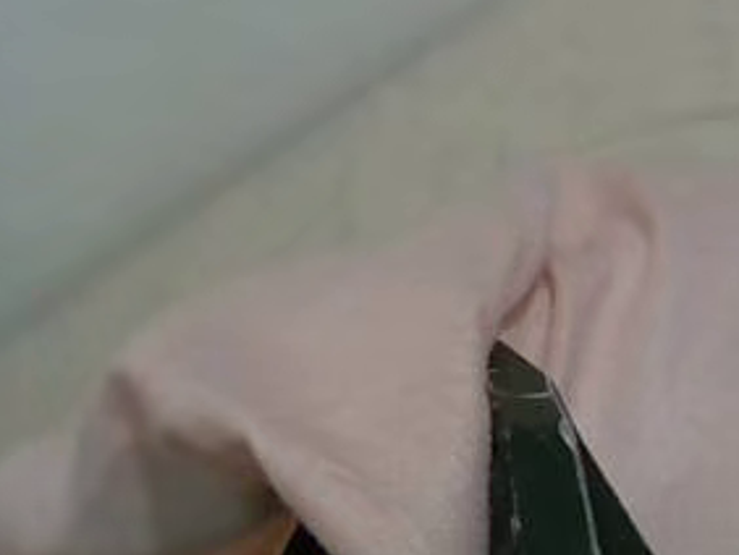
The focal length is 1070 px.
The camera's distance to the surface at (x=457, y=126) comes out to 82.9cm.
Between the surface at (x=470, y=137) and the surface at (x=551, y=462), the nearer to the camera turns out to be the surface at (x=551, y=462).
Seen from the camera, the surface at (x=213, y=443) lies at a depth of 9.2cm.
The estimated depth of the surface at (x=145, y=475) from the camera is 10.2cm.
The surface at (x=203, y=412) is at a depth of 9.2cm.
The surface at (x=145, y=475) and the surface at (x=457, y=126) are 74.5cm apart.
